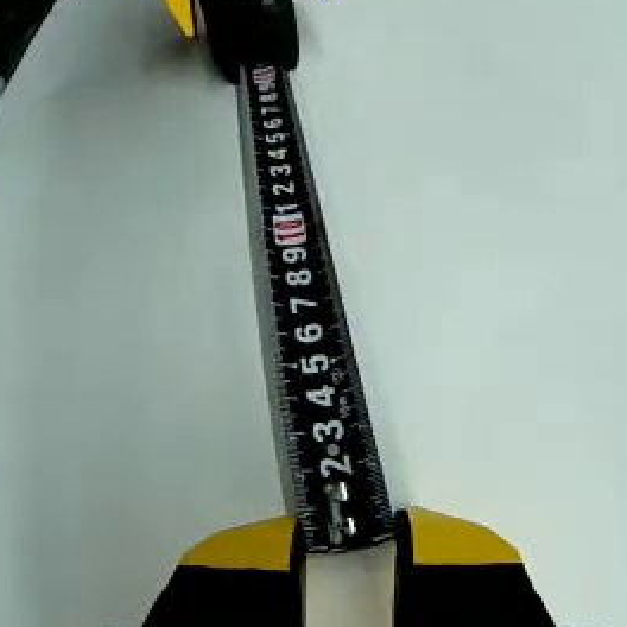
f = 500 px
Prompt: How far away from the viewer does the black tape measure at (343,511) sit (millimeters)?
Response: 114 millimeters

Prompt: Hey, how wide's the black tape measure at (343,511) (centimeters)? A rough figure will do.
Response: 2 centimeters

